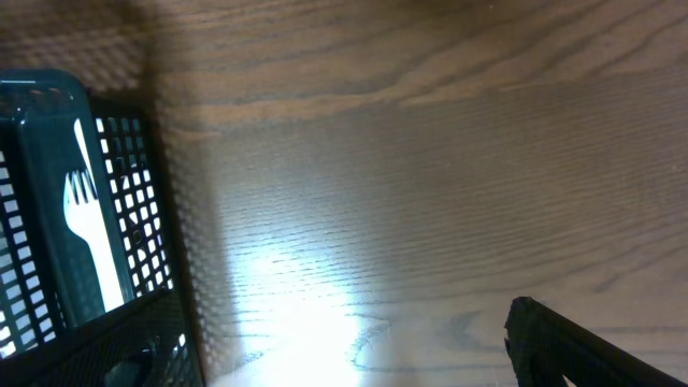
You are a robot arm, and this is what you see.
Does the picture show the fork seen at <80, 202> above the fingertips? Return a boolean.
True.
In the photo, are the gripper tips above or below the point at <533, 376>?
In the photo, the gripper tips are above the point at <533, 376>.
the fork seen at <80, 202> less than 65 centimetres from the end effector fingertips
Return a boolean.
True
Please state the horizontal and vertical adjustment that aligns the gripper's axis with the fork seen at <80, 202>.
Move 20.2 centimetres left and 4.7 centimetres down.
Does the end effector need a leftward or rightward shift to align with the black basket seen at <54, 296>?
From what I can see, left.
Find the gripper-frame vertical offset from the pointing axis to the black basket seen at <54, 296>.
You'd move 12.2 centimetres down.
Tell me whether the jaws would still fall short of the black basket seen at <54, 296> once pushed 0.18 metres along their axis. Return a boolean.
False
